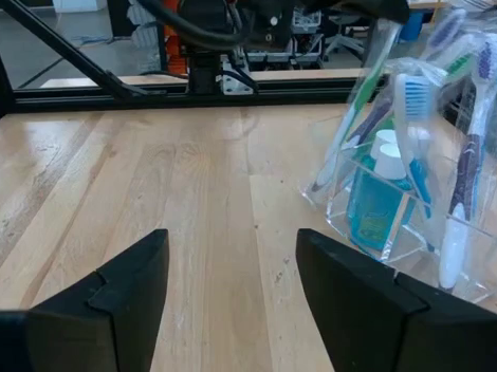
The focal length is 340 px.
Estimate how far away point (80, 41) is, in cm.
385.2
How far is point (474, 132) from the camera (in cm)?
23.6
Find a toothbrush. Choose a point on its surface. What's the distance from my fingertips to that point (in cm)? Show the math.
Where the fingertips would meet: at (232, 241), depth ≈ 10.9 cm
Toothbrush: at (368, 87), depth ≈ 29.8 cm
Ahead = object depth - fingertip depth = 29.8 - 10.9 = 18.9 cm
Right of the fingertips ≈ 13.8 cm
Down from the fingertips ≈ -10.3 cm
Total distance = √(ahead² + right² + down²) = √(18.9² + 13.8² + (-10.3)²) = 25.6 cm
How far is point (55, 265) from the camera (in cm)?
31.0
